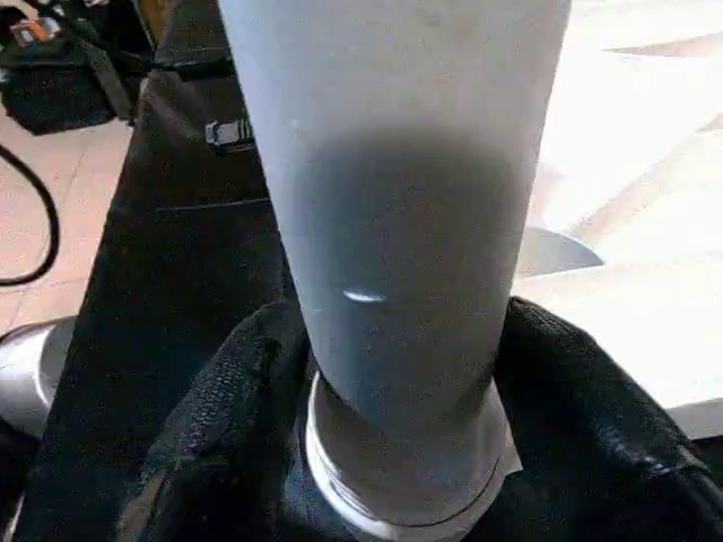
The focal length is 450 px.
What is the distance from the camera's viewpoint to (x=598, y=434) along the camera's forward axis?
0.066 metres

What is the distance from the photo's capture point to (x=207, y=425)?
2.62 inches

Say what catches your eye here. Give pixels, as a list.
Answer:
- upright leg (395, 225)

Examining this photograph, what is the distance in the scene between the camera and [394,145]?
0.052m

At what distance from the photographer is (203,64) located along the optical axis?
415mm

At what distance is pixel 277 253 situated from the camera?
0.868 feet

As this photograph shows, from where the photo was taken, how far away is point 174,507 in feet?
0.190
